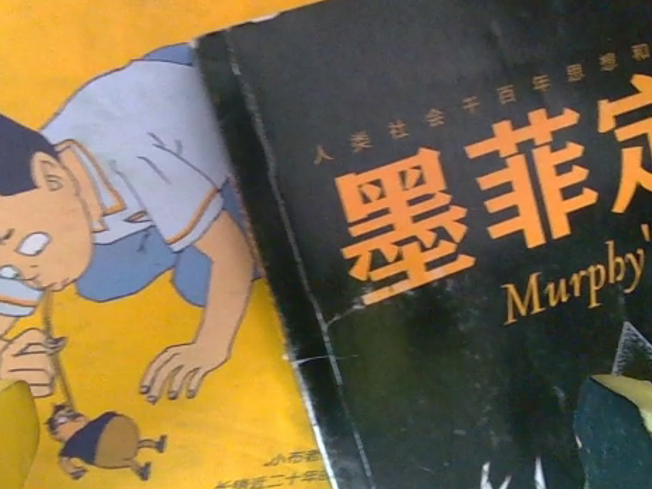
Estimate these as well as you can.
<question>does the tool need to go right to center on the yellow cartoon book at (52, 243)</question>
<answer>No.</answer>
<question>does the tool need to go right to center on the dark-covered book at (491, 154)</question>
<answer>Yes.</answer>
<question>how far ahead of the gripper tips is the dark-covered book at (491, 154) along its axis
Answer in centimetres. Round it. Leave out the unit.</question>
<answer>4</answer>
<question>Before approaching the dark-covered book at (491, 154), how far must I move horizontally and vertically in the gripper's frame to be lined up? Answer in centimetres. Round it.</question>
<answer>right 4 / up 3</answer>
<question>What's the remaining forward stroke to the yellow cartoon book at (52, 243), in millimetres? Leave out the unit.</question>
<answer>28</answer>
